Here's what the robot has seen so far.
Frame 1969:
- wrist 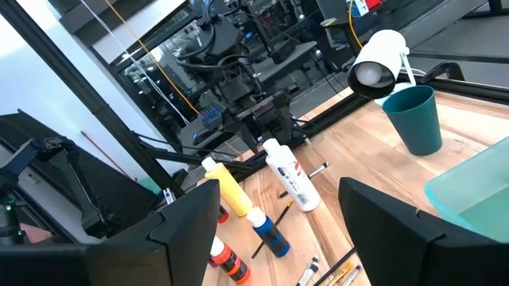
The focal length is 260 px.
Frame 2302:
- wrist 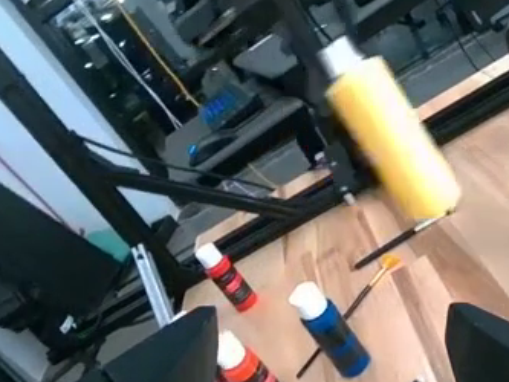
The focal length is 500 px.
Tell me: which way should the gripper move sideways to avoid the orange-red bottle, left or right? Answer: Right.
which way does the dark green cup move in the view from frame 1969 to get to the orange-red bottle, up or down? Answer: Down.
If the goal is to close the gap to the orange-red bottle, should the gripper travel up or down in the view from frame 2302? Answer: Down.
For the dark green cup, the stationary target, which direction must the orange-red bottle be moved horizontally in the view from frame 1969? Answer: Right.
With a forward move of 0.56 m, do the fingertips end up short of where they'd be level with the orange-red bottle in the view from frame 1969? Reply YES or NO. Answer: NO.
